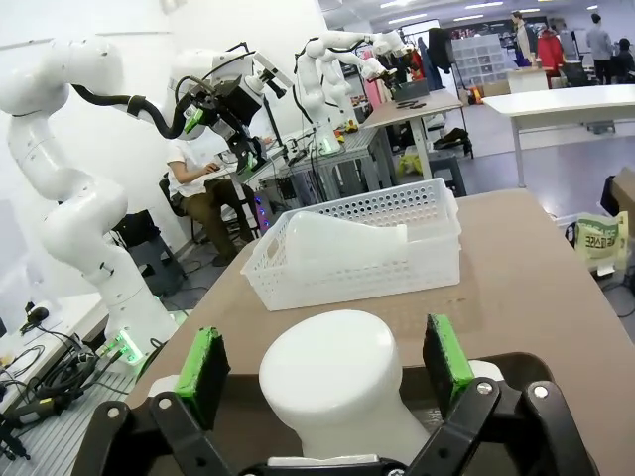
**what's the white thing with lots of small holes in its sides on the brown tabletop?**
a plastic basket

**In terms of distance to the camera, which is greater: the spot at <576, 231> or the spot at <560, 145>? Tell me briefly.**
It's the spot at <560, 145>.

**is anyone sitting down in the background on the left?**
Yes, a person is seated at a desk there.

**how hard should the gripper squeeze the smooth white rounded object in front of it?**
gently, just enough to avoid slipping

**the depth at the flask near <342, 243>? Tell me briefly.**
It's about 0.49 m away.

